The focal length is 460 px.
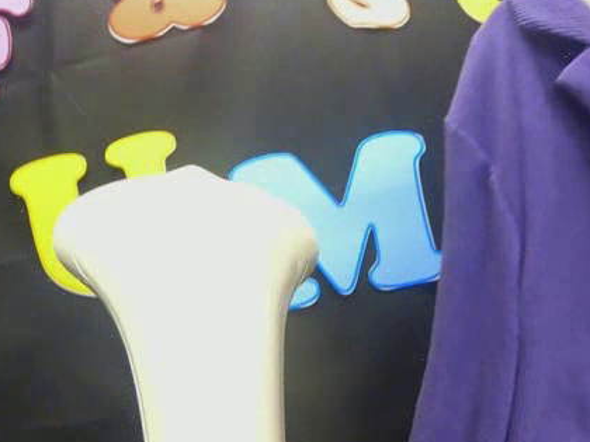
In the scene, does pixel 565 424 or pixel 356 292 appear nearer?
pixel 565 424

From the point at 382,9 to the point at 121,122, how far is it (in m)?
0.588

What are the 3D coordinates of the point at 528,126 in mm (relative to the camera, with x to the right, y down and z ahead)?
(148, -72, 260)

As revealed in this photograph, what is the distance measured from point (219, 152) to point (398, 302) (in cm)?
46.4

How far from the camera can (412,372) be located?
0.873 m

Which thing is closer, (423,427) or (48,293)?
(423,427)

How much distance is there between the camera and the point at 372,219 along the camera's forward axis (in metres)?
0.847

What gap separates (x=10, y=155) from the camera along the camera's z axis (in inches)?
28.15

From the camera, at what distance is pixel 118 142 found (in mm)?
774

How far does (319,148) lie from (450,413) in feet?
2.050

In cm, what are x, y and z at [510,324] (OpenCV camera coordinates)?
(14.1, 7.1, 26.8)

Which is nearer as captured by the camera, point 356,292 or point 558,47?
point 558,47

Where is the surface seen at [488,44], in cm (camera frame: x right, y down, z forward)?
(13.4, -14.0, 27.3)

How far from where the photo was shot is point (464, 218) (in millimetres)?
285

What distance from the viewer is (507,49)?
0.867 feet

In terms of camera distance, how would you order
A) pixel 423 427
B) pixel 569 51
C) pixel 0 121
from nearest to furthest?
1. pixel 569 51
2. pixel 423 427
3. pixel 0 121

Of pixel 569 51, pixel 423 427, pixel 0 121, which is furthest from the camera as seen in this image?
pixel 0 121

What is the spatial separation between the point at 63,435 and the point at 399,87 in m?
1.016

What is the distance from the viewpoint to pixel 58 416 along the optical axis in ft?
2.329

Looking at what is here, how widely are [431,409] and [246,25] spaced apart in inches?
31.57

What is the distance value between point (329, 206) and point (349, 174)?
0.260 ft

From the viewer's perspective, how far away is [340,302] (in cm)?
83.8

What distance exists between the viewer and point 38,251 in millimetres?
722
